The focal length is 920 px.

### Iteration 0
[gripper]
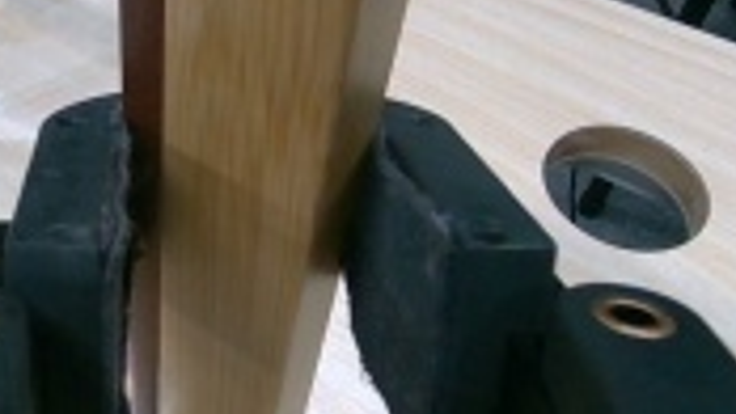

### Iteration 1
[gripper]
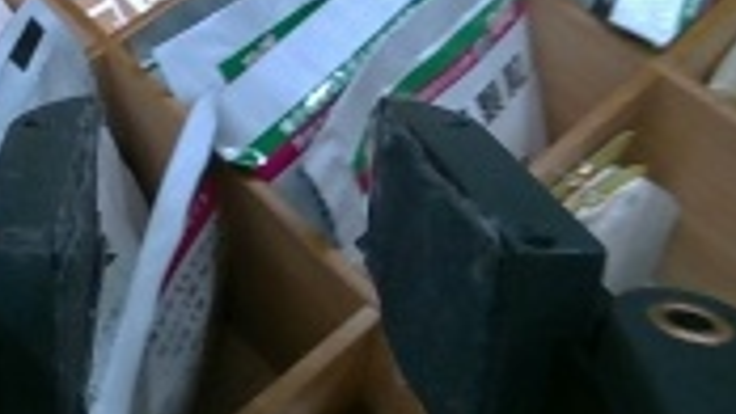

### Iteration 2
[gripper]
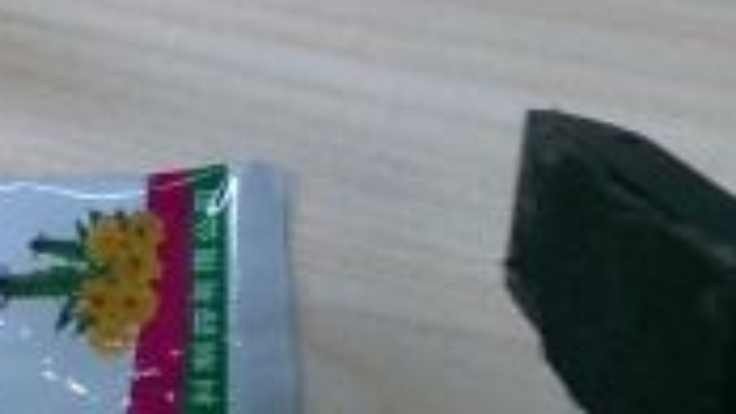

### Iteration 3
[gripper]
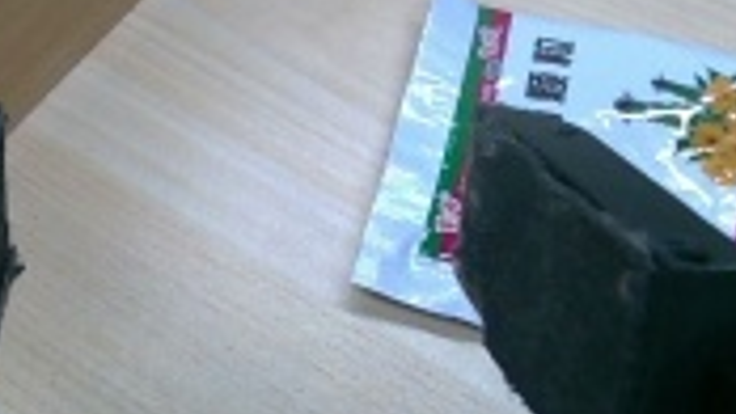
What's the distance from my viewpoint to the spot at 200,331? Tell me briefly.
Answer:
15.5 cm or so.
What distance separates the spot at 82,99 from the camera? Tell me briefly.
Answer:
17.6 cm, roughly.
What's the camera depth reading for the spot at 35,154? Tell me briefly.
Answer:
I'd say 16.8 cm.
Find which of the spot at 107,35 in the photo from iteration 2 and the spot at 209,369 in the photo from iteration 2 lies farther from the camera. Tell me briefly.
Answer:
The spot at 107,35 in the photo from iteration 2 is deeper.
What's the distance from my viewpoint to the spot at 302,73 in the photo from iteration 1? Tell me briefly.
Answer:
It's 15.5 cm away.
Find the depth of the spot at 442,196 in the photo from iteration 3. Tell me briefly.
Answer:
Estimated at 17.2 cm.
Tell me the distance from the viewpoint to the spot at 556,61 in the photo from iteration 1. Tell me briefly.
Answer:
Estimated at 18.6 cm.
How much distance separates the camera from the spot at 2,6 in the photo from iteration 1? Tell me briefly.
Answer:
Maybe 18.6 cm.
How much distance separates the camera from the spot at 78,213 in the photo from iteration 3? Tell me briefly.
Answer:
I'd say 16.3 cm.
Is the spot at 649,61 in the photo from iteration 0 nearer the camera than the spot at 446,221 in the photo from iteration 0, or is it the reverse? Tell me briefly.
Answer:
The spot at 446,221 in the photo from iteration 0, it seems.
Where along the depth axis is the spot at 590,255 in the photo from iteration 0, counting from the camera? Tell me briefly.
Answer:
Estimated at 30.4 cm.
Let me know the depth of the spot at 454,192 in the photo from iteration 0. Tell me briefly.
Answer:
Estimated at 8.5 cm.
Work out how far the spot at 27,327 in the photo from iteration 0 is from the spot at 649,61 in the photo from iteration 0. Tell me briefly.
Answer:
32.1 cm or so.
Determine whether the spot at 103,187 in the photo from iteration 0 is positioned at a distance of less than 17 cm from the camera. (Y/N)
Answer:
Y
